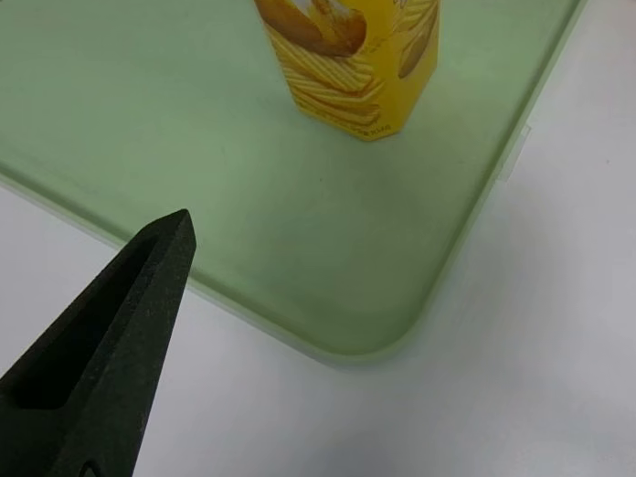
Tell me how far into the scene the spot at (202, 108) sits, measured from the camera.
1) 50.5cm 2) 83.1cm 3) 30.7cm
3)
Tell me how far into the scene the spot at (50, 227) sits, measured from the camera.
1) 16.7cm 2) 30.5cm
2)
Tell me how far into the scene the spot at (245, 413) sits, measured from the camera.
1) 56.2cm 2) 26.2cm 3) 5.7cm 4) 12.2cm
2)
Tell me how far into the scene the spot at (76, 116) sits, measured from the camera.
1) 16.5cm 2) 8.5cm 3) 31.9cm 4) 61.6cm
3)
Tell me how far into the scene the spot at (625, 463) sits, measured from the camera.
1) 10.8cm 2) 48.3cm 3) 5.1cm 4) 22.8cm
4)
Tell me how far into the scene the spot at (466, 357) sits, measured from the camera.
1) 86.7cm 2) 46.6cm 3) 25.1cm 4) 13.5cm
3)
